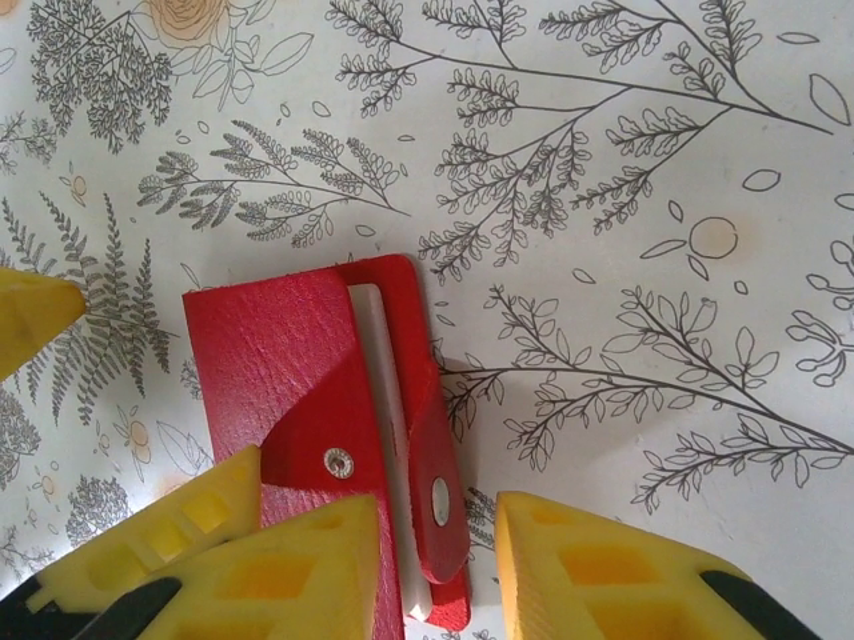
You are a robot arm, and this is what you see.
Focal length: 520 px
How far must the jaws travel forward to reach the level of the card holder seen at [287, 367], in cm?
5.7 cm
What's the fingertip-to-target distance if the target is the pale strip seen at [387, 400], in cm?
4.9 cm
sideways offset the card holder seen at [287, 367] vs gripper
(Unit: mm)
41 mm to the left
